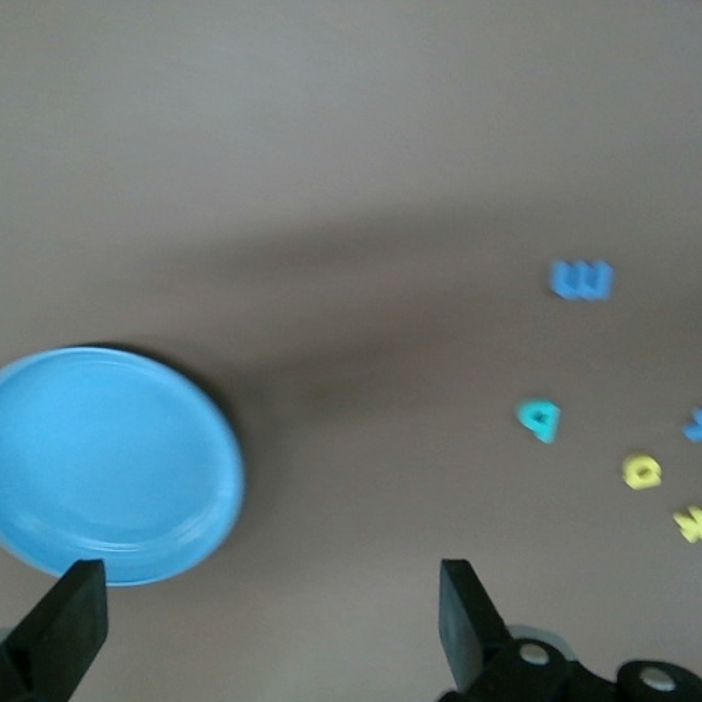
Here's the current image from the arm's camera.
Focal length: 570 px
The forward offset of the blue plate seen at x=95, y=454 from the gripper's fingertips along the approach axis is 0.255 m.
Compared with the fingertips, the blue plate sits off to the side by 0.150 m left.
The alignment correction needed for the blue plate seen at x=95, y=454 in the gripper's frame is 0.150 m left and 0.032 m down.
